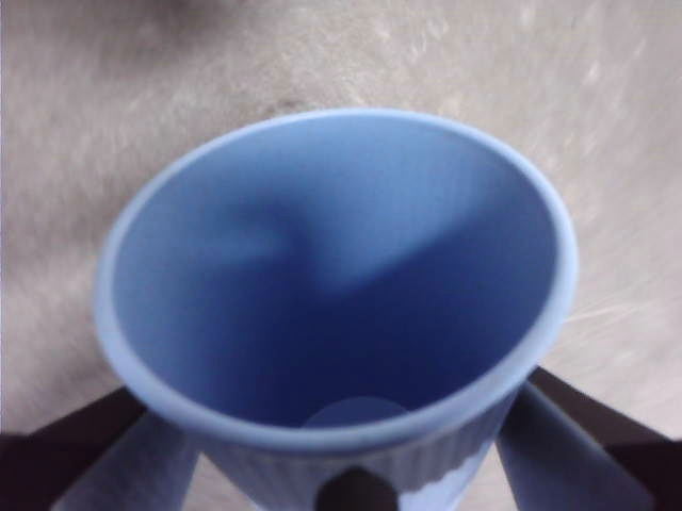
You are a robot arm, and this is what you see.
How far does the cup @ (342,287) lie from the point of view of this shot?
Around 5.3 in.
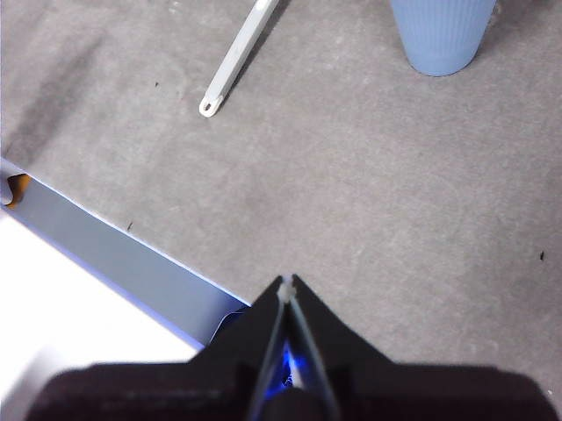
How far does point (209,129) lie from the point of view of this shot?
Around 15.5 in.
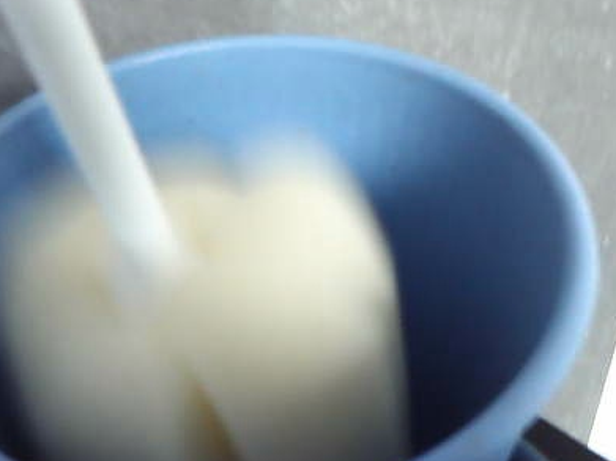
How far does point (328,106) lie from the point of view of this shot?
Around 4.3 in.
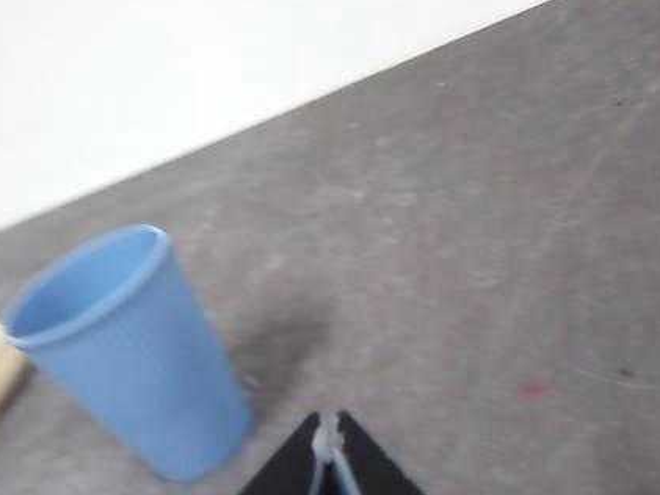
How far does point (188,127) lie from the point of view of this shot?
Around 31.0 in.
